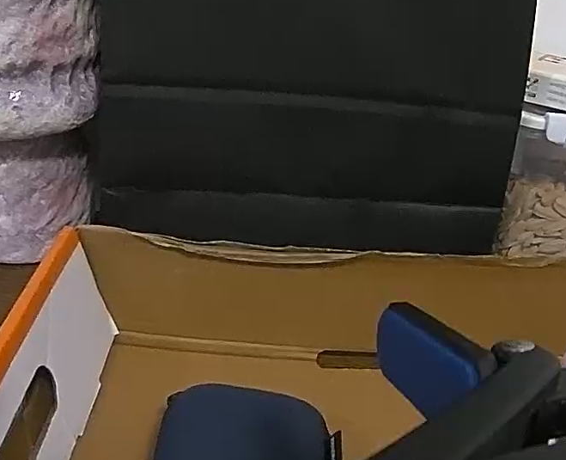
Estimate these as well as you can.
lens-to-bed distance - no bed visible
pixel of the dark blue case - (242, 438)
